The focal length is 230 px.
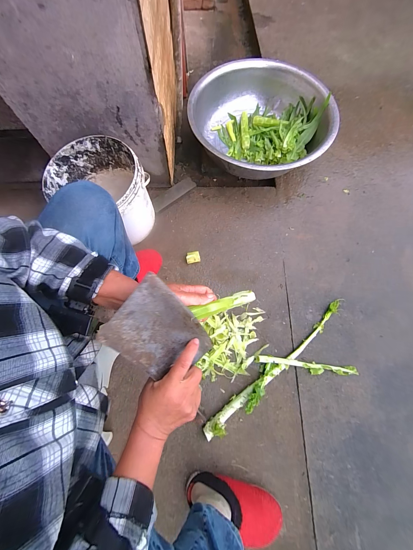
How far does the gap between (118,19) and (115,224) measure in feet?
1.323

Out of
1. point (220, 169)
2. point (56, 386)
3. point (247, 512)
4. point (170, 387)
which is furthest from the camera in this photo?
point (220, 169)

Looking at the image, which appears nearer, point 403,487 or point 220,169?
point 403,487

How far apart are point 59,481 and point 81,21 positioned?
71.8 cm

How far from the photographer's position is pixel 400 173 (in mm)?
946

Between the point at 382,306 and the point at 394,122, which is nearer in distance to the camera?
the point at 382,306

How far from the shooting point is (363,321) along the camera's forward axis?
2.603ft

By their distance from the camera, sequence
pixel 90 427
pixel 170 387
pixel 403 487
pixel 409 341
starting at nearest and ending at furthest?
1. pixel 170 387
2. pixel 90 427
3. pixel 403 487
4. pixel 409 341

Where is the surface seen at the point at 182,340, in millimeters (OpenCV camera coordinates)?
(-40, 96, 354)

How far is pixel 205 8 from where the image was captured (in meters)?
1.279

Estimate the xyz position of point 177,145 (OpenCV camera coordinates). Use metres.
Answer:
(-0.140, -0.598, 0.991)

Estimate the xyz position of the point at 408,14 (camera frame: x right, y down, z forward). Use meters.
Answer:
(1.111, -1.457, 1.234)

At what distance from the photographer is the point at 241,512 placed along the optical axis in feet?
1.885

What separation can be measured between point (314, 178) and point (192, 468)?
42.09 inches

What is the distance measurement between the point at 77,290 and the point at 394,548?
0.955m

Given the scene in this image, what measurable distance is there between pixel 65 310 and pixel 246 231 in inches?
26.70

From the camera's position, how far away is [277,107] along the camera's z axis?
3.222ft

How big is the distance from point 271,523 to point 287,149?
3.650 feet

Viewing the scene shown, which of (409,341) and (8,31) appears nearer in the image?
(8,31)

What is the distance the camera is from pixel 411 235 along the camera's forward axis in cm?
87.7

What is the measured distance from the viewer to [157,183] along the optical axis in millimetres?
885

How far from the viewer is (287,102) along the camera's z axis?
3.137 feet

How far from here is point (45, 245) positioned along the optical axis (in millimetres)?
307
